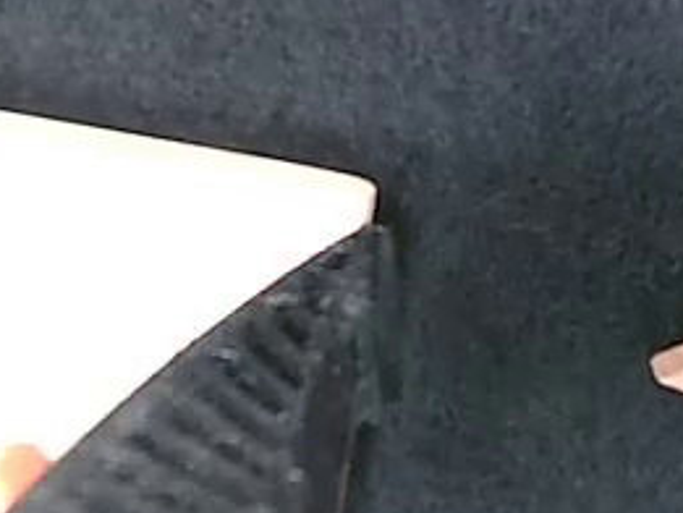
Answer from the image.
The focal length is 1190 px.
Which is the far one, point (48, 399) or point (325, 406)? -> point (48, 399)
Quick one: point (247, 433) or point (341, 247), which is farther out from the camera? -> point (341, 247)
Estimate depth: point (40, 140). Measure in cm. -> 13.3 cm
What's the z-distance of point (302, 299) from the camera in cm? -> 11.5 cm
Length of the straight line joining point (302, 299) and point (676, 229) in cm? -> 4.5 cm
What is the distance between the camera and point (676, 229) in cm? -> 13.1 cm
